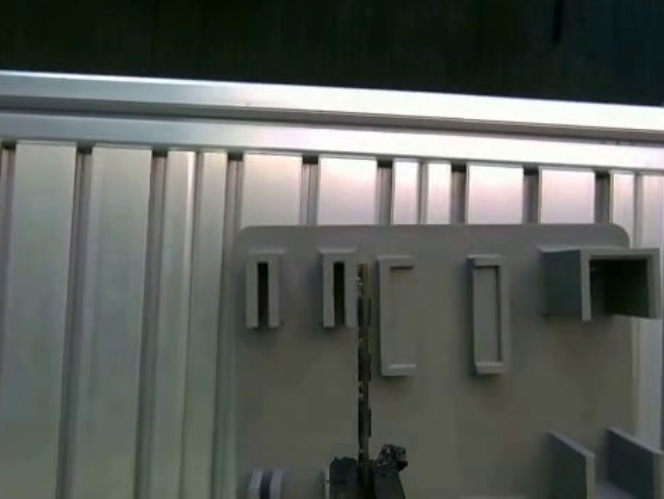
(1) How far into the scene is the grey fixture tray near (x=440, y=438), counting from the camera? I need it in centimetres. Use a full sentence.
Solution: The grey fixture tray near (x=440, y=438) sits 28.5 centimetres from the camera.
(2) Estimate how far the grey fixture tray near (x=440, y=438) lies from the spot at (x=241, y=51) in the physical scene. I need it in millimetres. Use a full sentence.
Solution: The vector from the spot at (x=241, y=51) to the grey fixture tray near (x=440, y=438) has a length of 997 millimetres.
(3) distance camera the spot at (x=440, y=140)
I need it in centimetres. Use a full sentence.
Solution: In this image, the depth of the spot at (x=440, y=140) is roughly 29.7 centimetres.
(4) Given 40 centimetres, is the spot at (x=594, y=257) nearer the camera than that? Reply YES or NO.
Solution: YES.
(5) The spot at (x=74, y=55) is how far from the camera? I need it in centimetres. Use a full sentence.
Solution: The range from the camera to the spot at (x=74, y=55) is 110.3 centimetres.
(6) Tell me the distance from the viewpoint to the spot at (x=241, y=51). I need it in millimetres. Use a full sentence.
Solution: Along the camera's viewing axis, the spot at (x=241, y=51) is 1116 millimetres out.
